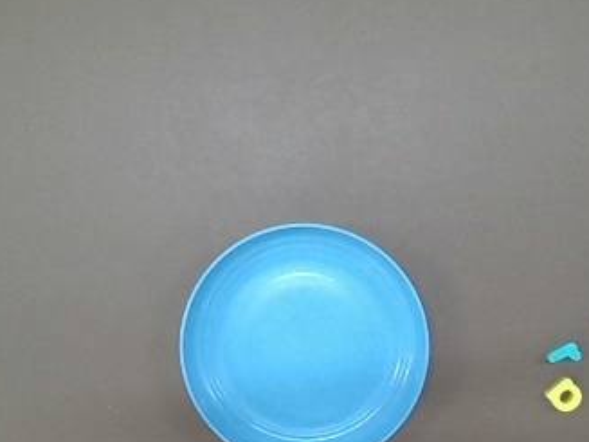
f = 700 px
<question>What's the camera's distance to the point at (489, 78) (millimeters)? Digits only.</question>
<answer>567</answer>
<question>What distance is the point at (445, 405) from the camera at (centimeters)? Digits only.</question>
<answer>56.3</answer>
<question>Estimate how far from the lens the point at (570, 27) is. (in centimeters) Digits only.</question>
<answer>56.7</answer>
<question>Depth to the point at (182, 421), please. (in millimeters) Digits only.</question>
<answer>569</answer>
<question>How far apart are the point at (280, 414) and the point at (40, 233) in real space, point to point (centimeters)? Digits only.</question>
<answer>24.5</answer>
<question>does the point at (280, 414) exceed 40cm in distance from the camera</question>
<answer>yes</answer>
